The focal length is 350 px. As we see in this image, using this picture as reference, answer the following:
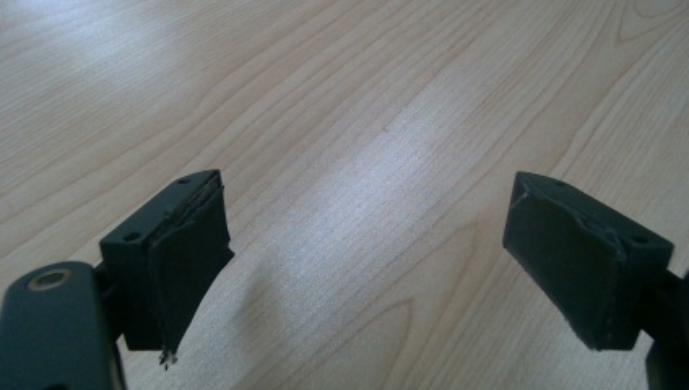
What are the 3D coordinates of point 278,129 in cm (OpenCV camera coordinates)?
(-2.9, -2.9, 15.6)

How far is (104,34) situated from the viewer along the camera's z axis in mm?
181

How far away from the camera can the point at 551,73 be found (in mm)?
174

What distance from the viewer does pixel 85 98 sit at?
0.531 ft

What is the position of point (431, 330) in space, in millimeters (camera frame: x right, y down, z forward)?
(29, 46, 119)

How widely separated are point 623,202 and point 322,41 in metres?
0.155

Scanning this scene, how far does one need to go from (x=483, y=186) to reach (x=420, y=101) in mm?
49

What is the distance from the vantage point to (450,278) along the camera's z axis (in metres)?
0.127

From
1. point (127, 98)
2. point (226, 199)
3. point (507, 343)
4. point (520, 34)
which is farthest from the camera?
point (520, 34)

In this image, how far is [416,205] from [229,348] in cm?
8.4

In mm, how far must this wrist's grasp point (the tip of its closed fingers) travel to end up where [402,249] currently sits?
30

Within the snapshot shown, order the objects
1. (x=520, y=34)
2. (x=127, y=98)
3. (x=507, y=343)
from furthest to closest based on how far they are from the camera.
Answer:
(x=520, y=34), (x=127, y=98), (x=507, y=343)

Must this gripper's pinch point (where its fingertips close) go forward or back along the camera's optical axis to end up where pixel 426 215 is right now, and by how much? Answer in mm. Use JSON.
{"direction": "forward", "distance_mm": 26}

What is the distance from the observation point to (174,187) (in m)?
0.087

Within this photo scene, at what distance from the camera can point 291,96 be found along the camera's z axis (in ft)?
0.538

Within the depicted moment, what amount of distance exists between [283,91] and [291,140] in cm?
2.8

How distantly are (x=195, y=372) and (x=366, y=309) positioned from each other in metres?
0.058

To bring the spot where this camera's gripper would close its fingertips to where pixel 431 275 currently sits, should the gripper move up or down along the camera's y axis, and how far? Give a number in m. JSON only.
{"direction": "down", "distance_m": 0.027}

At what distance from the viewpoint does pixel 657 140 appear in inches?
6.18

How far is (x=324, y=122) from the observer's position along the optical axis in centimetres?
15.8

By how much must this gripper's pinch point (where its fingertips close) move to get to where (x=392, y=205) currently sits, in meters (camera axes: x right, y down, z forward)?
(0.009, 0.002, 0.028)

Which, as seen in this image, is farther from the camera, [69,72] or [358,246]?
[69,72]

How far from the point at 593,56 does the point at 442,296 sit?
0.505 feet

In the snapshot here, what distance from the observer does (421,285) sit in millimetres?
126

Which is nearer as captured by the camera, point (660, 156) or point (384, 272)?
point (384, 272)

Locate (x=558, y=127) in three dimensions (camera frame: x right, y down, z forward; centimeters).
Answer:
(9.7, -3.1, 15.9)

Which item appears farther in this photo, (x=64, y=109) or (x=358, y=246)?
(x=64, y=109)
